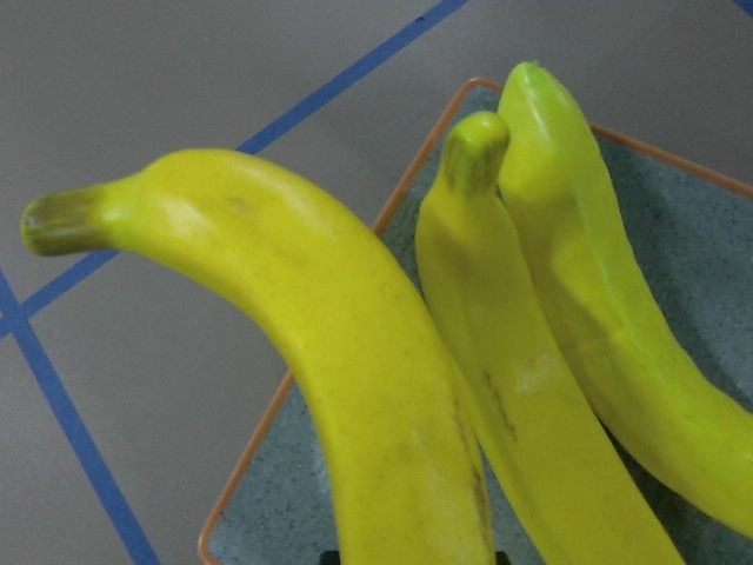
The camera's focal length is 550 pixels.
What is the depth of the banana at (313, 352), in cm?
12.9
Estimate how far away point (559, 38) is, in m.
0.29
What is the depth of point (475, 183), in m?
0.15
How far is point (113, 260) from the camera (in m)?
0.28
